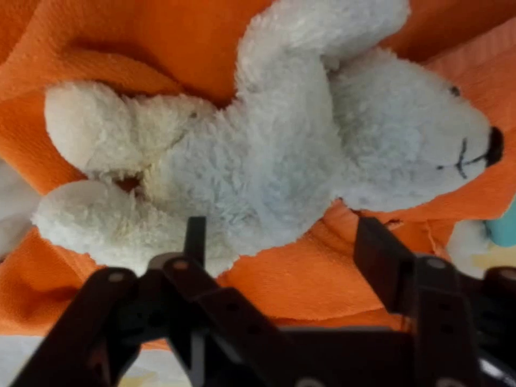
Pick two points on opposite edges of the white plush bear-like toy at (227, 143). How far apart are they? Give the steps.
Physical size ≈ 17.7 cm
Edge pixels: (38, 209), (431, 73)
Size in the image = √((431 − 38)² + (209 − 73)²) = 416 px
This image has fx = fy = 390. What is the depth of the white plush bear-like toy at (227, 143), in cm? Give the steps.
Distance = focal length × physical size ÷ size in the image = 390 × 17.7 ÷ 416 = 16.6 cm
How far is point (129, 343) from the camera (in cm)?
11.5
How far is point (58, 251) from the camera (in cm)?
26.4
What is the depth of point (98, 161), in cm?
17.8
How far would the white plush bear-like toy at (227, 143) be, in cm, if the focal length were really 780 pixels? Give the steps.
Distance = focal length × physical size ÷ size in the image = 780 × 17.7 ÷ 416 = 33.2 cm
